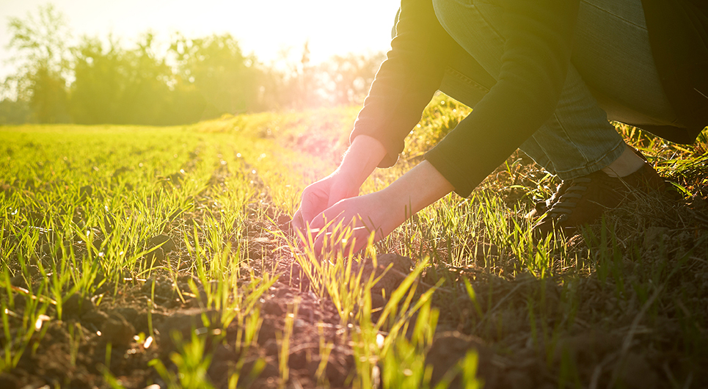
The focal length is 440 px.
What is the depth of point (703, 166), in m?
0.796
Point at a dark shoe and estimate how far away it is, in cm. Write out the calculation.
Location: (591, 200)
Opposite edges: (533, 227), (657, 173)
Size in pixels = √((657 − 533)² + (227 − 173)²) = 135 px
Real size ≈ 23.0 cm
Distance = focal length × real size ÷ size in pixels = 440 × 23.0 ÷ 135 = 75.0 cm
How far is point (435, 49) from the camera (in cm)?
81.0
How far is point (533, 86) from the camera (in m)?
0.575
